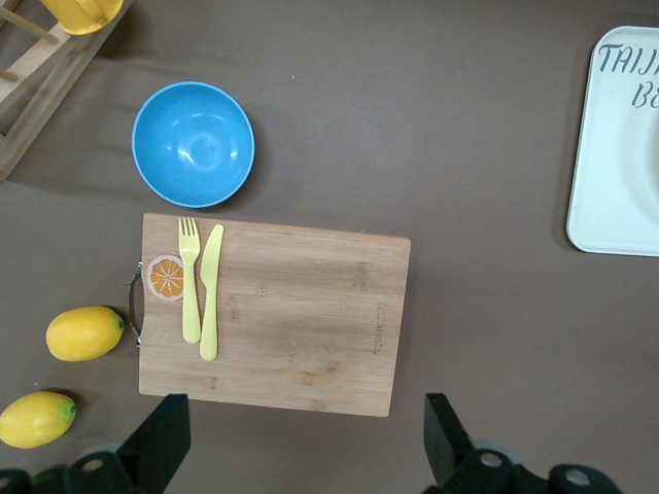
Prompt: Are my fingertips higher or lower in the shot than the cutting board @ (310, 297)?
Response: Lower

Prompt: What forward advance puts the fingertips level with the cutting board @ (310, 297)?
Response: Roughly 33.2 centimetres

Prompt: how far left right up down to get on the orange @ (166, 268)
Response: 19.4 centimetres to the left and 1.4 centimetres up

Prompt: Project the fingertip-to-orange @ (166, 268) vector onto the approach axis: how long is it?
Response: Roughly 32.4 centimetres

